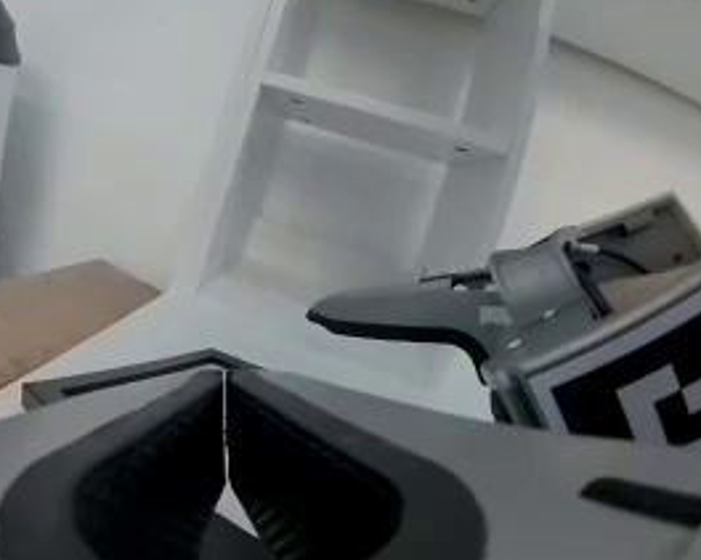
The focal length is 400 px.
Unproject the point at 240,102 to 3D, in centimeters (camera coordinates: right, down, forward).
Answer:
(-10.3, -17.4, 35.7)

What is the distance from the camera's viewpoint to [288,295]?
0.510 metres

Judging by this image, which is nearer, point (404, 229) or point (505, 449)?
point (505, 449)

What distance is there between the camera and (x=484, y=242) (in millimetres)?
402

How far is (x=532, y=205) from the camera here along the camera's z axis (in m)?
0.645

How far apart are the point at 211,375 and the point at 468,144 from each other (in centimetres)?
36.1

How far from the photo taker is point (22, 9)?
54.6 centimetres

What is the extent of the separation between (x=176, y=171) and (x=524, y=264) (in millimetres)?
625

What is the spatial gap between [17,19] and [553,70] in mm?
1090

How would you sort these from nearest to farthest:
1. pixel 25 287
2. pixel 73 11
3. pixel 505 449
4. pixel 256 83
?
pixel 505 449 < pixel 256 83 < pixel 25 287 < pixel 73 11

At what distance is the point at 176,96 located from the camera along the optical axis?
60.4 cm

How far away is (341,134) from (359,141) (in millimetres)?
42

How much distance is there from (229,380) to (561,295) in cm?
11.2

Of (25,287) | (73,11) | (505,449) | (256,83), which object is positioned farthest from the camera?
(73,11)

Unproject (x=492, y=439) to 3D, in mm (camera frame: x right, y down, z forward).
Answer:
(30, 33, 86)

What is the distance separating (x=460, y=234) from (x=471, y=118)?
0.187 m

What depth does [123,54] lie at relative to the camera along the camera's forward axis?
1.917 feet

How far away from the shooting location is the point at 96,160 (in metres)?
0.625

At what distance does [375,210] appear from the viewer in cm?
63.6

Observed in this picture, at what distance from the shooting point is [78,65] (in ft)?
1.914

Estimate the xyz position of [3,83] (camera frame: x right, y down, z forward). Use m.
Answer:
(-0.498, -0.274, 0.390)

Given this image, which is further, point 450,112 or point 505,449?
point 450,112
